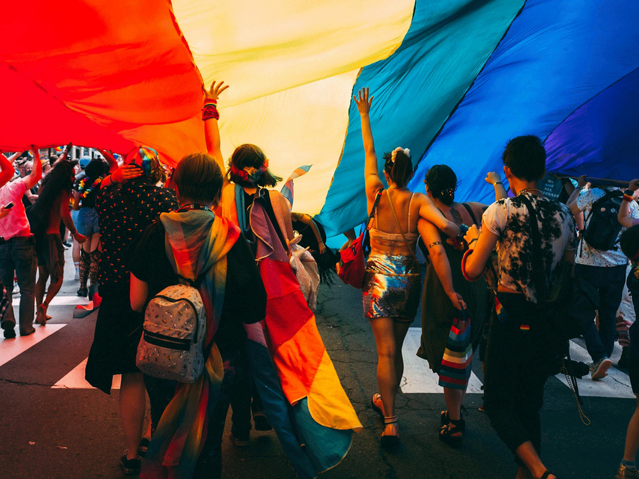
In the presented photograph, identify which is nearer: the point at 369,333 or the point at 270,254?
the point at 270,254

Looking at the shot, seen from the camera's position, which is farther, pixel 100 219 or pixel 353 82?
pixel 353 82

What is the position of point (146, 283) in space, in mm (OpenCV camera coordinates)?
(-786, 202, 2103)

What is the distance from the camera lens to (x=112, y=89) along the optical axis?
10.6ft

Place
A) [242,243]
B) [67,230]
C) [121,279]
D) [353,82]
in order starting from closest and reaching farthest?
[242,243]
[121,279]
[353,82]
[67,230]

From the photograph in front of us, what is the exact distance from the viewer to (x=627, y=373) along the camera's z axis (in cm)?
504

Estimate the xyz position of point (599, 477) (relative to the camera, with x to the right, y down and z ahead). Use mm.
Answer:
(1771, 1506, 3116)

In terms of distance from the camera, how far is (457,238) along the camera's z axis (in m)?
3.41

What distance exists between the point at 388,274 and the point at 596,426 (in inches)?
82.7

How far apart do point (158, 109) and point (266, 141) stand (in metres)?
0.93

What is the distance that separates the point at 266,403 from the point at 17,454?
179 centimetres

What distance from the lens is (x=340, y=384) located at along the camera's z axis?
9.15 feet

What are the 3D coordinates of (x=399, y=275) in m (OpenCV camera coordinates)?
(0.56, 0.26, 3.37)

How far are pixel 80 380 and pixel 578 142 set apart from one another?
16.8 feet

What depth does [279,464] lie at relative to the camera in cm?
308

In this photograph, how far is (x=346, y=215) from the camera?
4.76m

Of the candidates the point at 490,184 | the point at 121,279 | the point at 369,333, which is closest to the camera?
the point at 121,279

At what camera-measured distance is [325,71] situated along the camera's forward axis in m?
3.47

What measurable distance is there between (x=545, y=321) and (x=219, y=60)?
256 cm

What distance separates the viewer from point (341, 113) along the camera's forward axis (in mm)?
4157

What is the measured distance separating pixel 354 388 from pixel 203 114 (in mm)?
2768

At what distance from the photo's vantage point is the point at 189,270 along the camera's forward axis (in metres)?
2.04

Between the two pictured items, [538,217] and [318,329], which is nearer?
[538,217]
